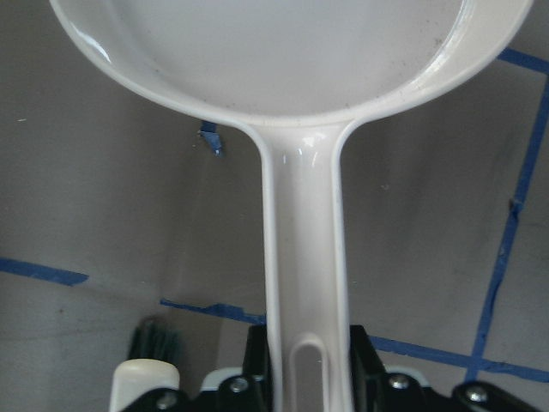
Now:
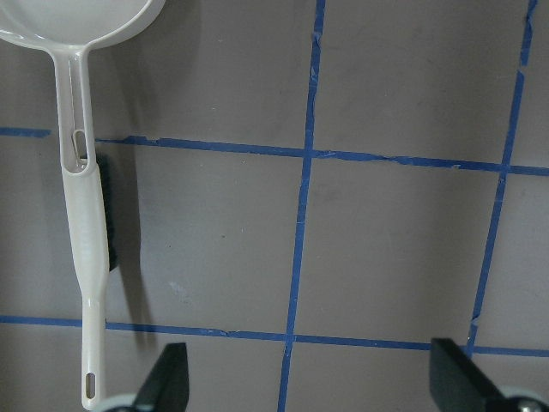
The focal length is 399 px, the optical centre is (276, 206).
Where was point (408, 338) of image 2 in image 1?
out of view
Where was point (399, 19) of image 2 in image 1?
out of view
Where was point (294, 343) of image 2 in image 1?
out of view
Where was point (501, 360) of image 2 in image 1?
out of view
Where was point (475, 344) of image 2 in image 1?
out of view
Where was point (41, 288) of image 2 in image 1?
out of view
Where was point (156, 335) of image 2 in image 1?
out of view
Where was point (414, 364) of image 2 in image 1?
out of view
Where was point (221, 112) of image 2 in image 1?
[413, 290]
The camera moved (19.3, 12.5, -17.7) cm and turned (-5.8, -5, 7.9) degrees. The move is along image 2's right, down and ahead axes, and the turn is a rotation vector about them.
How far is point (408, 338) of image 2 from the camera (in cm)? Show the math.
Match in image 1: out of view, so can't triangulate
Estimated depth ~ 51.8 cm
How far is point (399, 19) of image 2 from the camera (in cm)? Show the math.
Match in image 1: out of view, so can't triangulate
Estimated depth ~ 43.8 cm
